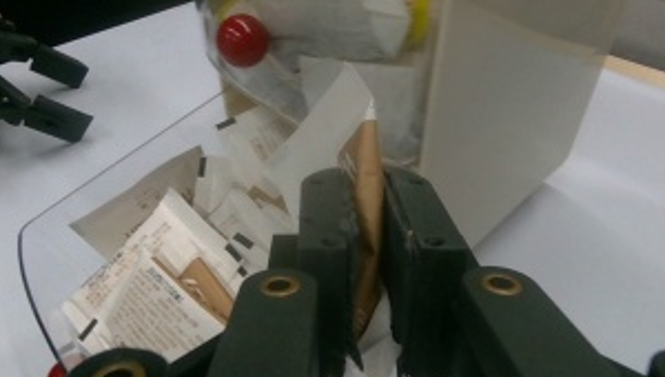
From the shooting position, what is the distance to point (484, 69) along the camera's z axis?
15.2 centimetres

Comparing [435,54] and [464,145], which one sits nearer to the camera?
[435,54]

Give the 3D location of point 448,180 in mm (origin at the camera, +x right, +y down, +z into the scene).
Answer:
(42, -3, 177)

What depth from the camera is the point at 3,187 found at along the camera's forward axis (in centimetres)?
30.6

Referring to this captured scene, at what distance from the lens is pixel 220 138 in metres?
0.235

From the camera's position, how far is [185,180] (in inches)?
9.09

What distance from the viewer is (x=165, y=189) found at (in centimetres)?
22.9

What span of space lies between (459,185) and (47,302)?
0.167m

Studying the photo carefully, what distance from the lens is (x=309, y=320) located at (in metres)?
0.063

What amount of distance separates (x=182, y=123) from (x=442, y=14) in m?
0.143

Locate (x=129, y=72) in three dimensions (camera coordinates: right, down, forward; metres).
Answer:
(-0.179, -0.103, 0.416)

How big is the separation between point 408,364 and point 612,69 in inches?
16.16

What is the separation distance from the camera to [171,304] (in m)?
0.172

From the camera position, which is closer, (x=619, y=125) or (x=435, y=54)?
(x=435, y=54)

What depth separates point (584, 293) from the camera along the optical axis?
245 mm

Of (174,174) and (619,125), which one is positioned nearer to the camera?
(174,174)

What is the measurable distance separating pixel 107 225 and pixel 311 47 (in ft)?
0.439

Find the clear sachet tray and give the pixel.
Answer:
(69, 214)
